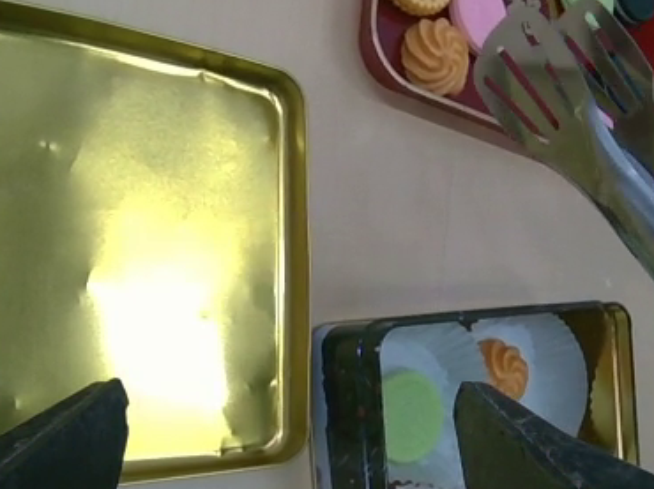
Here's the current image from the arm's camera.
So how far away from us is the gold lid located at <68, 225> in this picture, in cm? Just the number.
26.6
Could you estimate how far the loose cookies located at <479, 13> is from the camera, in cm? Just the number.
38.3
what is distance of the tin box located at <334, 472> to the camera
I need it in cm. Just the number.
29.0
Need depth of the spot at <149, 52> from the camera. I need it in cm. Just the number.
29.0
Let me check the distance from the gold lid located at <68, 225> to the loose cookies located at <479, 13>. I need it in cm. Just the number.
24.4
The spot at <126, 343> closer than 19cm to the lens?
no
